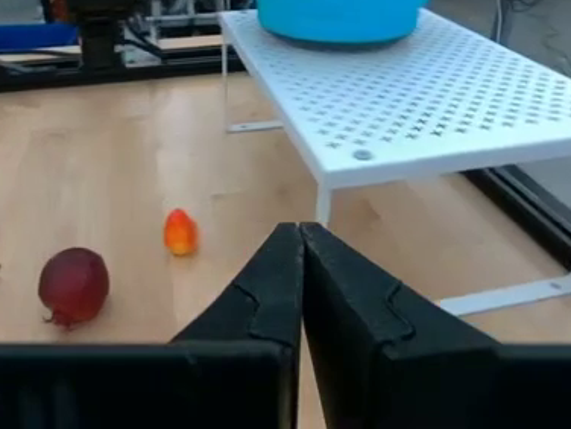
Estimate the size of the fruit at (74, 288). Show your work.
Real size ≈ 5.1 cm
Endpoints: (64, 250), (83, 321)
Size in pixels = √((83 - 64)² + (321 - 250)²) = 73 px
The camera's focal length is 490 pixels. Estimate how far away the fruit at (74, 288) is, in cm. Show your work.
Distance from the camera = focal length × real size / size in pixels = 490 × 5.1 / 73 = 34.2 cm
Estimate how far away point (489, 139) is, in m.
0.281
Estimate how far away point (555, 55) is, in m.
3.298
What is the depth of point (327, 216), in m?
0.277
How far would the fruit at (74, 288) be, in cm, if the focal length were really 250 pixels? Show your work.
Distance from the camera = focal length × real size / size in pixels = 250 × 5.1 / 73 = 17.5 cm
